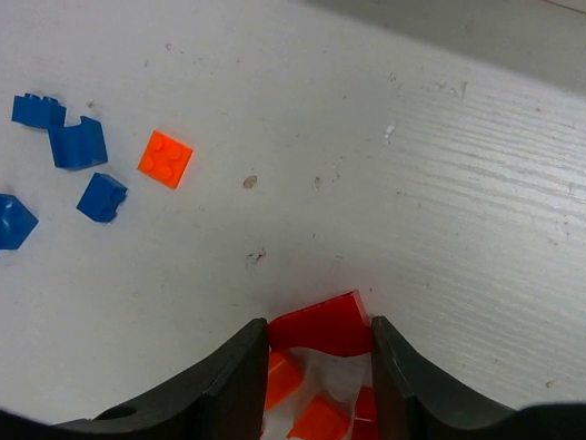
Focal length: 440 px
If you listed the objects in the order a Hebrew reader scans a line, which comes last, the small dark blue lego located at (36, 111) or the orange lego located at (167, 156)?
Answer:
The small dark blue lego.
To push the blue brick located at (6, 223) off the nearer of the photo's left and right edges, which side of it do I poke, right or left?
Answer:
Right.
In the camera image, which way does the gripper travel when it goes straight from the orange lego located at (167, 156) over to the small dark blue lego located at (36, 111): left or right?
Answer:
Left.
If the blue brick located at (6, 223) were knocked straight sideways toward the closer of the photo's left and right edges, which edge would it head for, right or left?
Answer:
Left.
